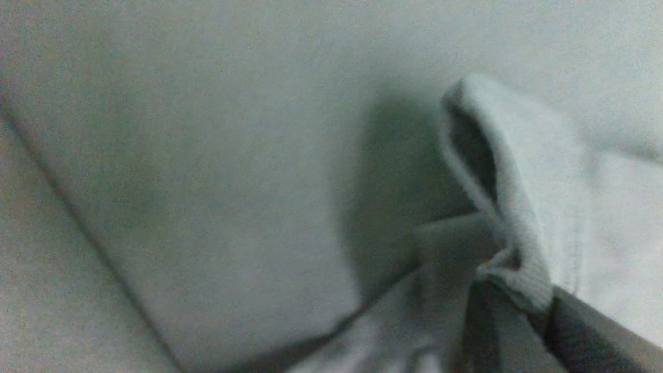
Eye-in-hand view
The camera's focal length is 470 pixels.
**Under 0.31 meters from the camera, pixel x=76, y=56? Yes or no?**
yes

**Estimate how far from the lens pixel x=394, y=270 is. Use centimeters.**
16.9 centimeters

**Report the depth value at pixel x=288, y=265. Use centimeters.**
15.9 centimeters

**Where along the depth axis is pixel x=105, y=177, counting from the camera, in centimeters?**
14.3 centimeters

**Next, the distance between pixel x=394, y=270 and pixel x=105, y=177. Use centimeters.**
10.0 centimeters

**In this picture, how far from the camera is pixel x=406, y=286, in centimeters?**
16.7 centimeters

